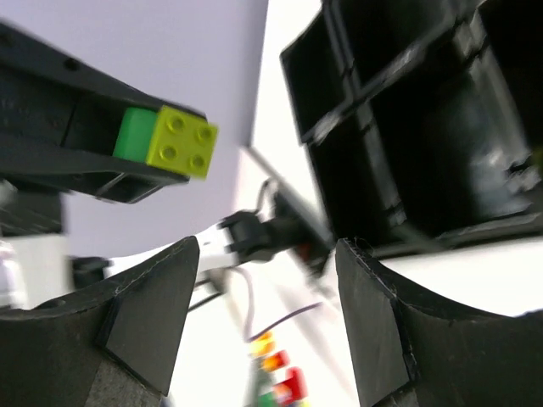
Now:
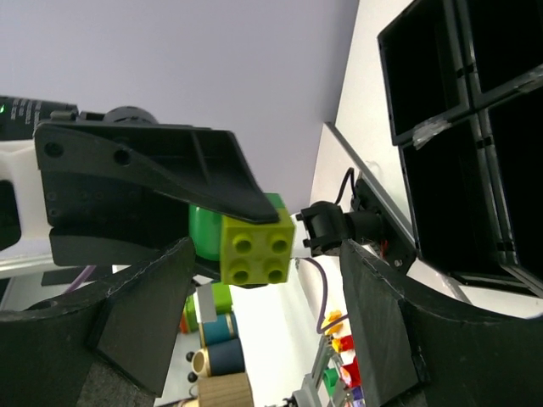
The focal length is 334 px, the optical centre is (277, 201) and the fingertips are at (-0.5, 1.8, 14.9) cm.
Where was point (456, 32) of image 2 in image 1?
[337, 43]
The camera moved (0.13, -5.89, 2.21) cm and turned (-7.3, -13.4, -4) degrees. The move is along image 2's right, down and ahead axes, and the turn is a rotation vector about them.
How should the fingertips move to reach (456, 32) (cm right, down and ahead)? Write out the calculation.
Same point in image 1: (337, 43)
Lens distortion: small
Without the rotation = (337, 43) rotated by (7.3, 13.4, 4) degrees = (446, -20)
Parallax in y = -20 - 32 = -52 px
Pixels from centre = -20 - 201 = -221 px
Depth = (focal length * move down - pixels from centre * move ahead) / parallax = (334 * (-5.89) - (-221) * 2.21) / (-52) = (-1967.26 - (-488.41)) / (-52) = -1478.85 / (-52) = 28.4 cm
Right of the camera ~ 15.3 cm
Down from the camera ~ -14.5 cm
From the fingertips = (right, down, depth) - fingertips = (15.3, -14.5, 28.4) - (-0.5, 1.8, 14.9) = (15.8, -16.3, 13.5) cm
Between the fingers? no
